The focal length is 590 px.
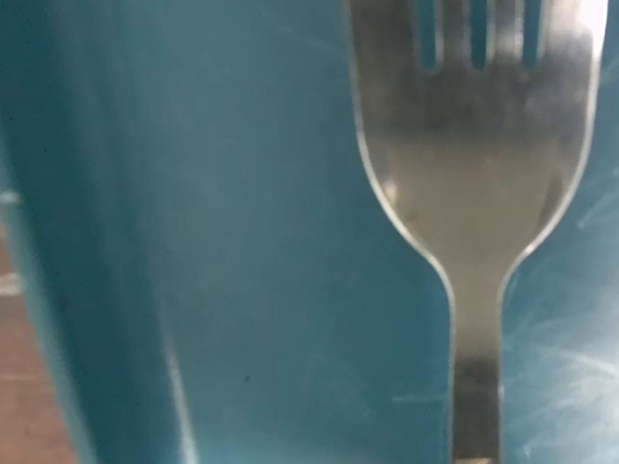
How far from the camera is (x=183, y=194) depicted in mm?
84

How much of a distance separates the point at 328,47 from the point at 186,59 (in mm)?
17

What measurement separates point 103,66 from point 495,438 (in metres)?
0.07

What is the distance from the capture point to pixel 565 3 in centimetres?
6.0

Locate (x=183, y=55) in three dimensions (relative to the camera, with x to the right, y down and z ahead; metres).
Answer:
(-0.013, -0.019, 0.077)

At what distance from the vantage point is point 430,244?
0.07 meters

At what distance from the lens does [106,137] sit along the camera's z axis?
82 millimetres

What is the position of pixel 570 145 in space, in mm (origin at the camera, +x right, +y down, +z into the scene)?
(30, -9, 63)

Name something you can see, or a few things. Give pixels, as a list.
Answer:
- fork (475, 123)

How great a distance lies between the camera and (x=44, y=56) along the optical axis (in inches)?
3.05

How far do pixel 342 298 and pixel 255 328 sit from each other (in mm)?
14

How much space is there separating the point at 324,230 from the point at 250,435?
0.120 ft

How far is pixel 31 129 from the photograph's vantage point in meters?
0.08

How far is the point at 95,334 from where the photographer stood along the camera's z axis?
88 millimetres

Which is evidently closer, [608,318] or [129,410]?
[608,318]

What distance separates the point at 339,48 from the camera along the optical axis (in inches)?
2.80
